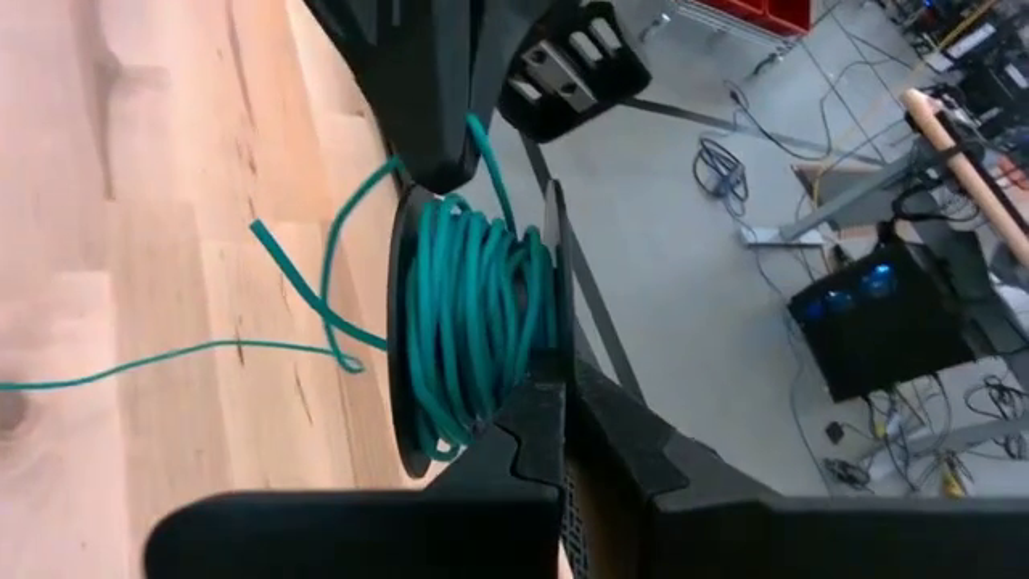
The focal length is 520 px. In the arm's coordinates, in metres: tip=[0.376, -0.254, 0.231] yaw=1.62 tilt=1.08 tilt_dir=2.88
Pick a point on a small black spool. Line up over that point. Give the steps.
Small black spool: pixel (415, 464)
Where the gripper would land: (322, 553)
Offset right in the image ≈ -0.019 m (as if seen from straight overhead; perspective puts the point's pixel right of the landing spot)
Offset up in the image ≈ -0.010 m (as if seen from straight overhead; perspective puts the point's pixel above the landing spot)
Image right, in the arm's axes = (cos(yaw), sin(yaw)) = (cos(1.62), sin(1.62)) = (-0.049, 0.999)
Image up, in the arm's axes = (-sin(yaw), cos(yaw)) = (-0.999, -0.049)
Move = offset right × image right + offset up × image up = -0.019 × (-0.049, 0.999) + (-0.010) × (-0.999, -0.049) = (0.011, -0.018) m
Target = tip + move = (0.376, -0.254) + (0.011, -0.018) = (0.387, -0.272) m
Length of the move = √(0.011² + (-0.018)²) = 0.021 m
Lined up before moving (within 0.02 m)? 0.021 ≥ 0.02, so no
